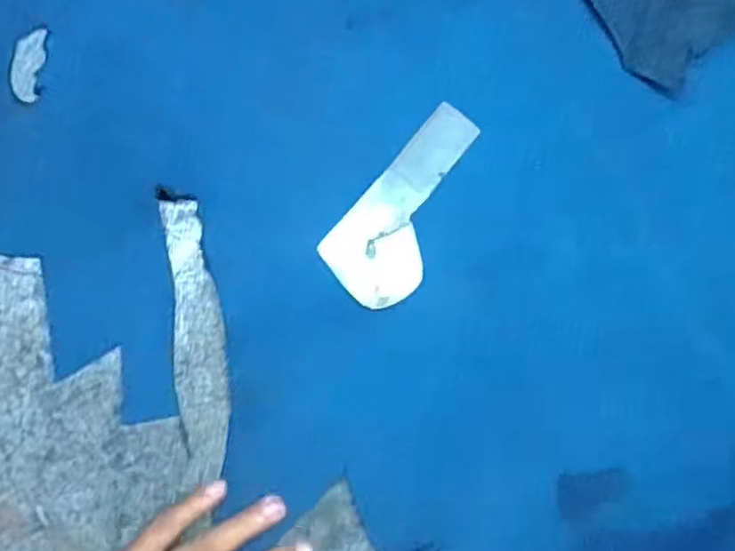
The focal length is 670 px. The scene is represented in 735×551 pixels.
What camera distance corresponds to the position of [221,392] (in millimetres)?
413

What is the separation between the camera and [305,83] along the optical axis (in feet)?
1.465

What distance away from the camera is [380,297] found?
42.3 cm

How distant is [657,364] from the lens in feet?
1.445

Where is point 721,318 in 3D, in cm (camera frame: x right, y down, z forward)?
(23.3, 2.8, 44.2)

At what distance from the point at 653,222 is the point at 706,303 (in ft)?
0.207

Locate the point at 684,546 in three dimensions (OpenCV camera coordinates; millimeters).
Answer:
(197, 168, 416)

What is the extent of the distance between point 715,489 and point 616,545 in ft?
0.242

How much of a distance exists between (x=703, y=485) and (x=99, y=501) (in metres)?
0.373

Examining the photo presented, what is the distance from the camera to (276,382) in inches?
16.53

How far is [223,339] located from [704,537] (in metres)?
0.323

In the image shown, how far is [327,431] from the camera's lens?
1.371ft

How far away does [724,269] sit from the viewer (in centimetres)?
44.3

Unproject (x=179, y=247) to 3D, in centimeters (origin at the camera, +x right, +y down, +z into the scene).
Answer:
(-11.8, -1.8, 42.2)

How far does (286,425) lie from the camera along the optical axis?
41.6cm

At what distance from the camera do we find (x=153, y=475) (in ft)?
1.323

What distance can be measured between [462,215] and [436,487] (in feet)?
0.574

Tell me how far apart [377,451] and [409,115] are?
222mm
